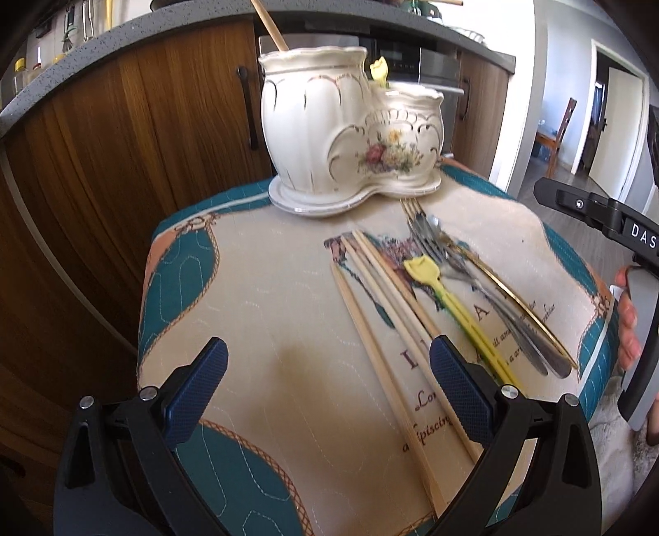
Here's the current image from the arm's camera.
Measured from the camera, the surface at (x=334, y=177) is 8 inches away.
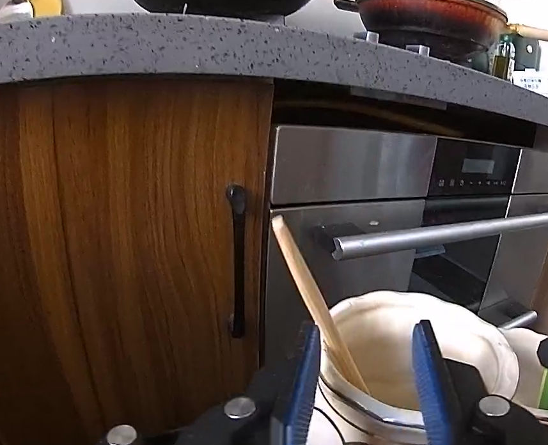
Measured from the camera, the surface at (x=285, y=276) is 16 inches away.
